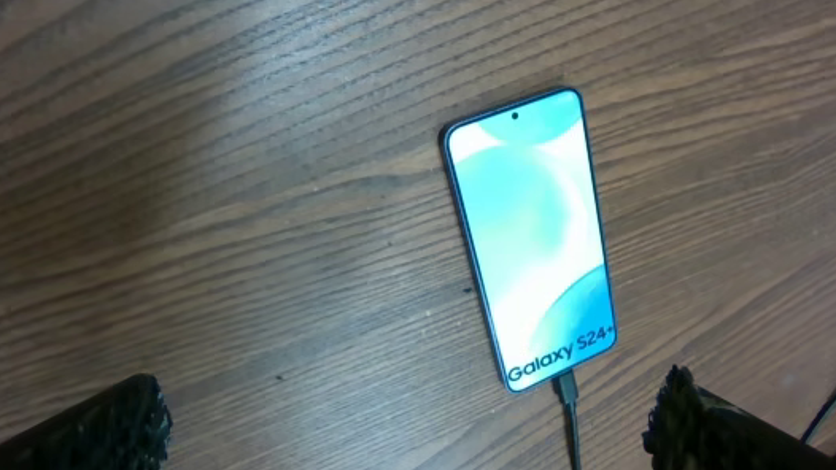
The remaining forward travel before the fingers are even with the phone at [515, 148] is 16.9 cm.
The off-center distance of the phone at [515, 148] from the gripper centerline is 4.7 cm right.
